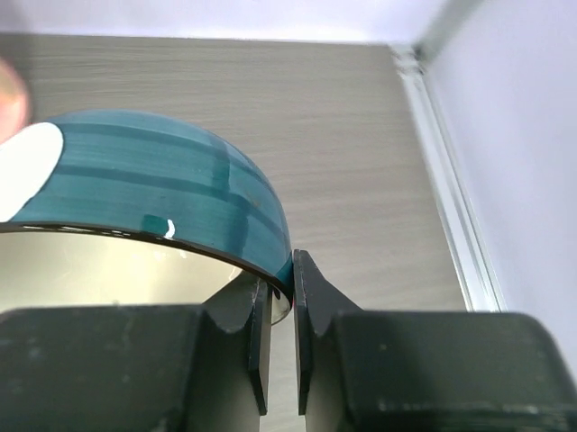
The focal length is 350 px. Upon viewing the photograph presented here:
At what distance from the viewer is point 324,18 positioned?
535mm

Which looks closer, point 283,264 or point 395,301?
point 283,264

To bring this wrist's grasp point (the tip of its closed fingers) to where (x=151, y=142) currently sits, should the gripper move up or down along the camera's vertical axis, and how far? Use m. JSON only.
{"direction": "up", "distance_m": 0.038}

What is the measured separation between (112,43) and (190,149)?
1.640 feet

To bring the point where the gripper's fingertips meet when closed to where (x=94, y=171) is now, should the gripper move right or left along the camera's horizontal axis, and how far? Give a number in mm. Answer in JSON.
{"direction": "left", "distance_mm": 46}

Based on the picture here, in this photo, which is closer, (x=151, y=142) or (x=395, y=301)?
(x=151, y=142)

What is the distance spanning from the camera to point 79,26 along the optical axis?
18.55 inches

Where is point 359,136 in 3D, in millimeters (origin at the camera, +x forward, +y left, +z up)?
(526, -103, 118)

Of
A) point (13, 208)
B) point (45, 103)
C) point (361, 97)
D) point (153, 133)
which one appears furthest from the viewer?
point (361, 97)

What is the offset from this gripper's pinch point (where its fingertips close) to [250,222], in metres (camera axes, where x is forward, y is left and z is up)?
(-0.042, 0.009, 0.016)

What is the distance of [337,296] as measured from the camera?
0.306ft

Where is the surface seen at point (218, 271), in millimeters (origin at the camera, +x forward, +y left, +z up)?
(166, 33, -26)

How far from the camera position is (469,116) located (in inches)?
21.54

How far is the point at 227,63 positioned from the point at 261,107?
0.088 meters

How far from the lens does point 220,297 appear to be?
0.092 metres

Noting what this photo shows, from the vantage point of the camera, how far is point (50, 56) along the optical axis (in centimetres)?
46.7

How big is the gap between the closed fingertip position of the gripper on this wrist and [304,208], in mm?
323

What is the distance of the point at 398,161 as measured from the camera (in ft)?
1.723

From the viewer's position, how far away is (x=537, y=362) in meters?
0.031

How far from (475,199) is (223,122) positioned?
15.83 inches

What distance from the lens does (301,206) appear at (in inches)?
18.54

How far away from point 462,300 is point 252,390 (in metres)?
0.474

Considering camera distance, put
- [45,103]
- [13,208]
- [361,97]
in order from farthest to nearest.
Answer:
[361,97], [45,103], [13,208]

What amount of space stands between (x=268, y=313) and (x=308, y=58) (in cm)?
52.9

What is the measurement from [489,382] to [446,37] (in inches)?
25.92

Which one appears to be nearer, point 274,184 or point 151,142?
point 151,142

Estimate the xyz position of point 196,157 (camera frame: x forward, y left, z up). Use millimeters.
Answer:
(103, 27, 17)
